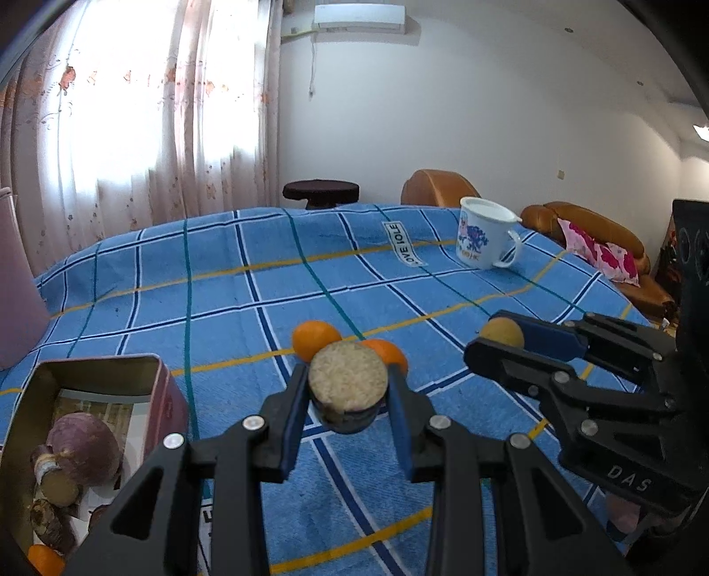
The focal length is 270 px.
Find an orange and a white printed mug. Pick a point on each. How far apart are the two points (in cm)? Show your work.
Orange: at (313, 335), depth: about 20.4 cm
White printed mug: at (483, 224), depth: about 35.1 cm
Difference across the image: about 26.6 cm
Depth difference = 35.1 - 20.4 = 14.7 cm
Distance = sqrt(difference across the image^2 + depth difference^2) = sqrt(26.6^2 + 14.7^2) = 30.4 cm
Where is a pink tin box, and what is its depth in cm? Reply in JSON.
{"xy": [134, 392], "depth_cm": 15.2}
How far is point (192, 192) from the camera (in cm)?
122.9
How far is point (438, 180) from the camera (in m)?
1.29
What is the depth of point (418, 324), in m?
0.26
